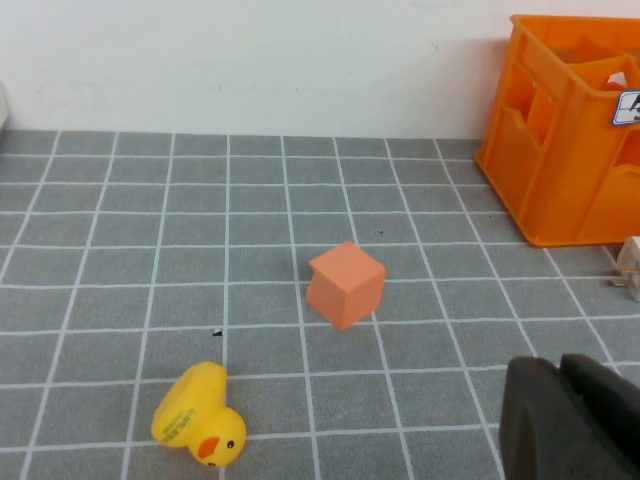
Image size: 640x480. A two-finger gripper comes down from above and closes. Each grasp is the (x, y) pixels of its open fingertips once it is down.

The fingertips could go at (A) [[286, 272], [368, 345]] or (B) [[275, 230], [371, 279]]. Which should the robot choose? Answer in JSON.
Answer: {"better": "A", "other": "finger_hits_object"}

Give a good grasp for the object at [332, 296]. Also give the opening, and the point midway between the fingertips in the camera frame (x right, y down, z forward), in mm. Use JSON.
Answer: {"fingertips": [[277, 279], [386, 336]], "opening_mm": 86, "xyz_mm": [9, 38, 399]}

